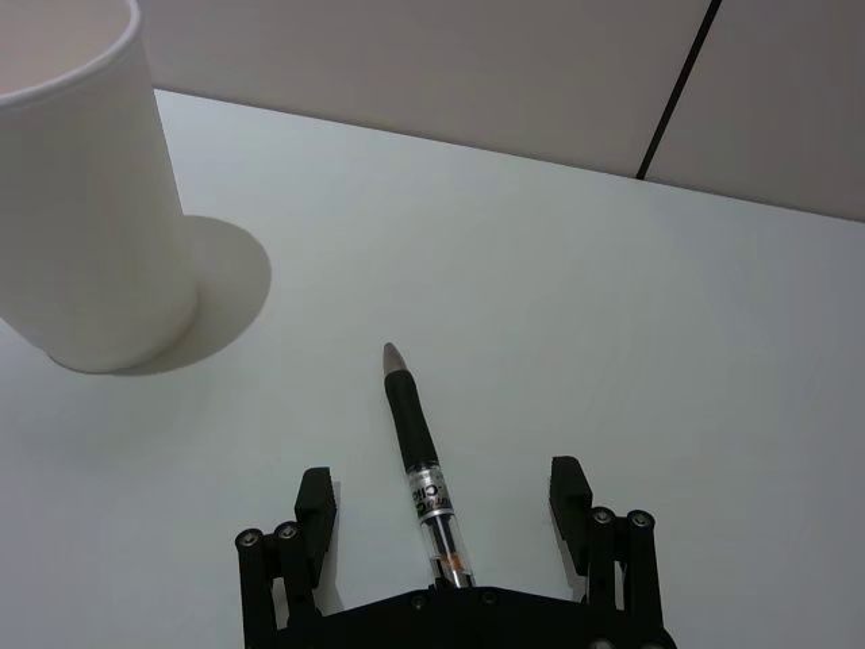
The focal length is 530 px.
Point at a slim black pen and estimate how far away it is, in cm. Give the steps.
Position in the image: (437, 517)
Endpoints: (405, 471), (438, 462)
Size in the image = sqrt((438 - 405)^2 + (471 - 462)^2) = 34 px
Physical size ≈ 1.3 cm
Distance = focal length * physical size / size in the image = 530 * 1.3 / 34 = 20.3 cm
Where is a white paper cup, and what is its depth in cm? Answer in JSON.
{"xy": [97, 283], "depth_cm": 18.7}
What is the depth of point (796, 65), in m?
0.255
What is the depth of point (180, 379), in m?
0.233
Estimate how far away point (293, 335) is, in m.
0.250
